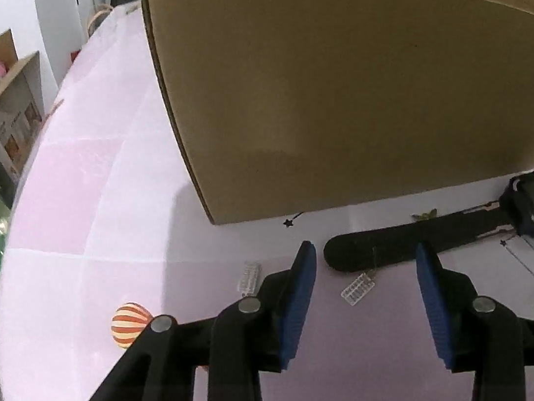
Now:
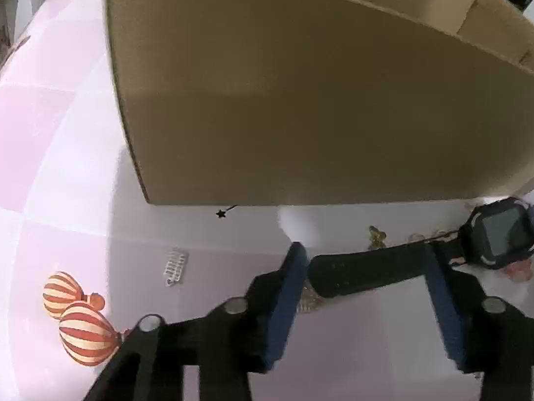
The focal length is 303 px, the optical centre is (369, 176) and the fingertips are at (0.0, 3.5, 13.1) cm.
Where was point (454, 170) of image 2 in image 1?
[500, 140]
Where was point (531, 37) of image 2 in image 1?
out of view
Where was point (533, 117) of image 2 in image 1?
out of view
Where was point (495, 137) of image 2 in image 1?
out of view
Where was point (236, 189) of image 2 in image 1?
[297, 197]
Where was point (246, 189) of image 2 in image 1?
[307, 195]
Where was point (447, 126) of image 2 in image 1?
[486, 94]
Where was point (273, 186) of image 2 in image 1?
[331, 188]
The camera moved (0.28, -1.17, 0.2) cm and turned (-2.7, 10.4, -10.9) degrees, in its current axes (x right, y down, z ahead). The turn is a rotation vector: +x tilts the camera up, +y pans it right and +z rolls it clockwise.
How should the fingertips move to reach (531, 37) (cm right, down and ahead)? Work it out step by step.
In image 1: out of view, so can't triangulate
Depth: about 24.6 cm
Right of the camera: about 16.1 cm
Down from the camera: about -13.8 cm
From the fingertips = (right, down, depth) - fingertips = (16.1, -13.8, 24.6) - (0.0, 3.5, 13.1) = (16.1, -17.3, 11.5) cm
Would the fingertips close on that exact spot? no
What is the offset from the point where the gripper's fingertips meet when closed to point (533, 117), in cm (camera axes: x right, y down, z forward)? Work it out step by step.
In image 1: out of view, so can't triangulate
Depth: about 13.4 cm
Right of the camera: about 8.2 cm
Down from the camera: about -2.9 cm
From the fingertips = (right, down, depth) - fingertips = (8.2, -2.9, 13.4) - (0.0, 3.5, 13.1) = (8.2, -6.4, 0.3) cm
Would the fingertips close on that exact spot? no
